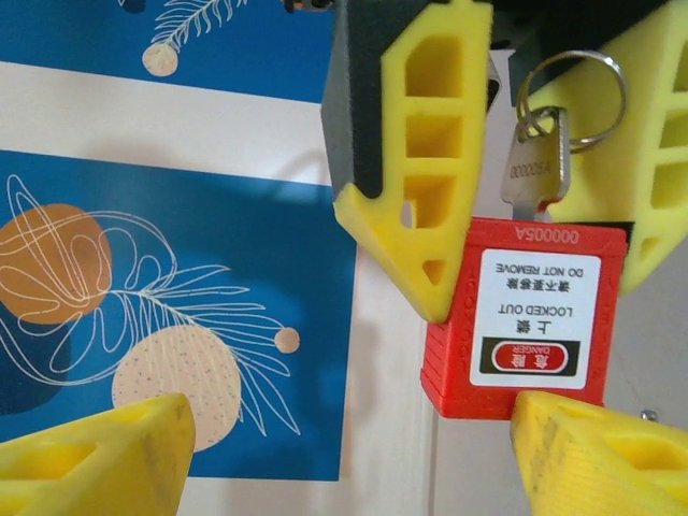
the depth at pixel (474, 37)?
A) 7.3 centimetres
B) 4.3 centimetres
A
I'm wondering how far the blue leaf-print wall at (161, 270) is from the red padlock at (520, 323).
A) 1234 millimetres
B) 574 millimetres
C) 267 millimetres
B
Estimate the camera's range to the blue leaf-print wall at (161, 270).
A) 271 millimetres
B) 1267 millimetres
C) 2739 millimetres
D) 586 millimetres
D
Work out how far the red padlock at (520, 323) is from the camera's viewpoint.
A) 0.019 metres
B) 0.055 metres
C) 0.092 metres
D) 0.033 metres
C
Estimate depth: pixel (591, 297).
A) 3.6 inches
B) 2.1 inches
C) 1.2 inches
A
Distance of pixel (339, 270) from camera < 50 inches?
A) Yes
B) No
A
